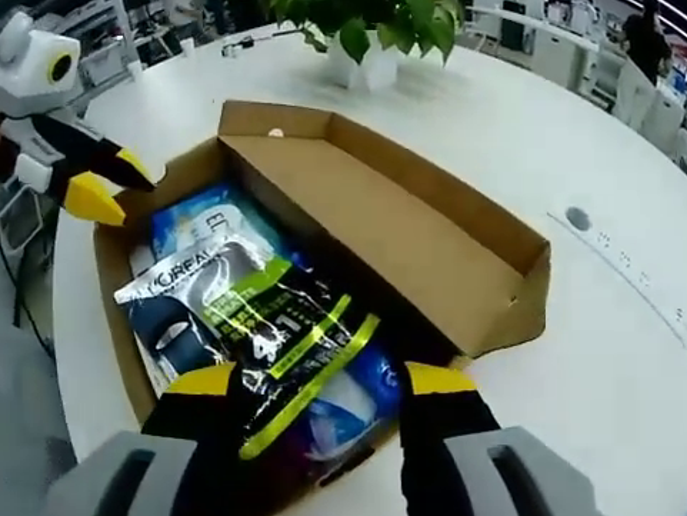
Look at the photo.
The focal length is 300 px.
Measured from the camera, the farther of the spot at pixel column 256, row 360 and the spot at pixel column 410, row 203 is the spot at pixel column 410, row 203.
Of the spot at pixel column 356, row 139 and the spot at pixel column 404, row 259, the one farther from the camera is the spot at pixel column 356, row 139.
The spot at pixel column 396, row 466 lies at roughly 6.7 inches from the camera.
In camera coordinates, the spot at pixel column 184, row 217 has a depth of 10.8 inches.
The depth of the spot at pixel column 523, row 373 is 7.9 inches.
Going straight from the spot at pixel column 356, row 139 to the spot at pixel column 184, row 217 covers 8.4 inches.
